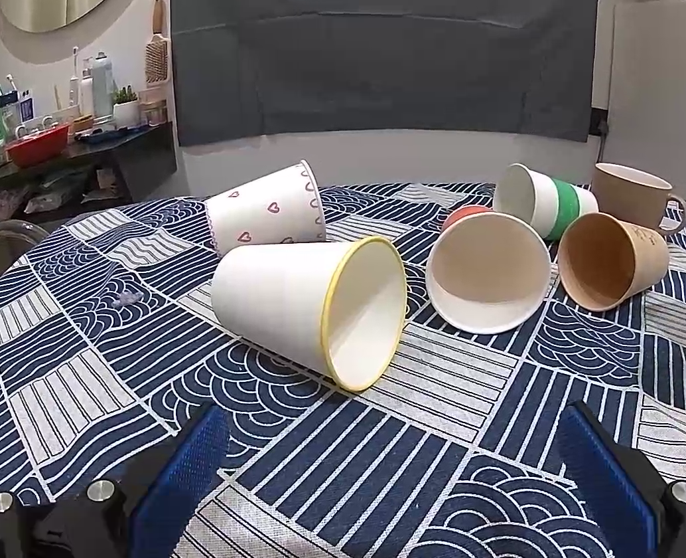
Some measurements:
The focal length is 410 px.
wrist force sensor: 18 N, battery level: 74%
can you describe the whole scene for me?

several paper cups are lying on their sides on a table covered with a navy and white patterned cloth, and a brown mug stands at the right. behind the table there's a dark grey cloth hanging on the wall, and on the left a dark shelf holds a red bowl, bottles and other toiletries. two blue gripper fingers poke in at the bottom.

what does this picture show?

it shows a robot gripper in front of a bunch of tipped-over paper cups and a brown mug on a blue and white patterned tablecloth.

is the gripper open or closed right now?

it's open.

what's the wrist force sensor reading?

it's reading 18 N.

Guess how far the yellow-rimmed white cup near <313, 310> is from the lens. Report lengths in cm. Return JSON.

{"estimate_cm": 17.2}

